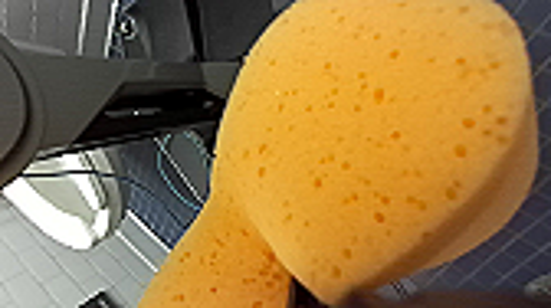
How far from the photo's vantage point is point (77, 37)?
1179mm

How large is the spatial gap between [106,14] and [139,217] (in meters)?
0.83

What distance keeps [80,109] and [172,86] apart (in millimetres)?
117

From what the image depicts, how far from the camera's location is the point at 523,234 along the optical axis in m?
0.64

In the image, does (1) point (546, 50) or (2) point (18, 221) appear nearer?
(1) point (546, 50)

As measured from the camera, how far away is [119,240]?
4.171 feet

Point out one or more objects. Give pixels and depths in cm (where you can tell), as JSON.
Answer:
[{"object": "floor", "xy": [529, 247], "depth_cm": 63.8}, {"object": "sponge", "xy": [368, 139]}]

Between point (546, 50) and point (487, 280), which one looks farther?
point (487, 280)

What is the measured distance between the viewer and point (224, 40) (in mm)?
573

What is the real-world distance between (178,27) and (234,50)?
140 mm

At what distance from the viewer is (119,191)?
745 mm

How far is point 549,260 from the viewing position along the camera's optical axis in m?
0.63

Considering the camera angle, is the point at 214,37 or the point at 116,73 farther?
the point at 214,37

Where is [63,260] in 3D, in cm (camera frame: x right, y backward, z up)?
(-82.2, -114.9, -42.0)

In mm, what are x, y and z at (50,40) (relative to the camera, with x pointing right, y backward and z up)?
(-828, -1086, 443)

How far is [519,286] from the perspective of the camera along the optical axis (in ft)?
2.16

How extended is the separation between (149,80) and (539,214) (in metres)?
0.81

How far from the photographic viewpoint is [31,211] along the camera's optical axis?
899 millimetres
